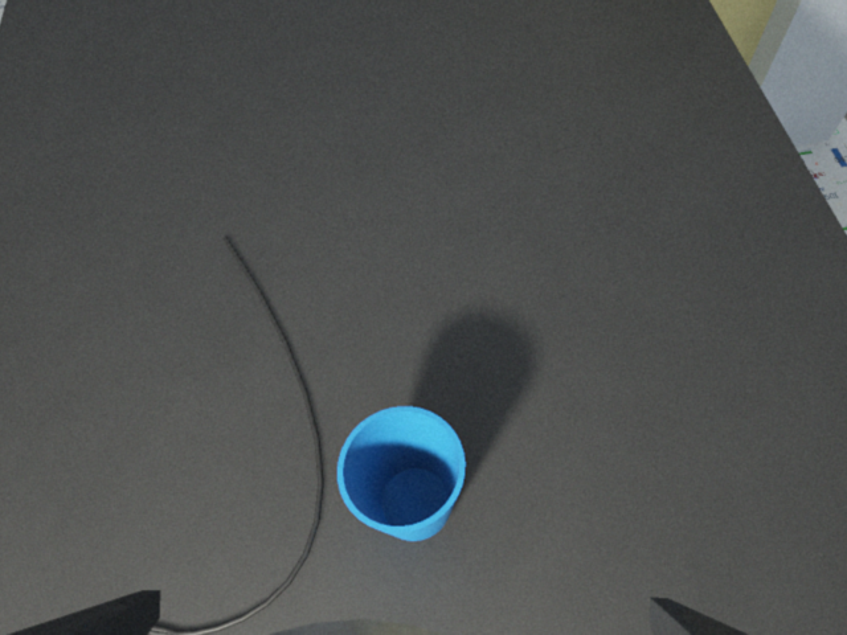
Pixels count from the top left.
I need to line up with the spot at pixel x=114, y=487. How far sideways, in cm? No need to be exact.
left by 22
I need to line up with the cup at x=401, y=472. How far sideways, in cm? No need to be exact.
left by 3
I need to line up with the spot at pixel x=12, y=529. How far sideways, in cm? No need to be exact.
left by 28
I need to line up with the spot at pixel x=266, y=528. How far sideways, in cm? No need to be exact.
left by 11
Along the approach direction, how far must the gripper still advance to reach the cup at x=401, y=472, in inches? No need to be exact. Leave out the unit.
12
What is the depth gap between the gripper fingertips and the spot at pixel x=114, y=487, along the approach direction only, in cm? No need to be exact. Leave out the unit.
30
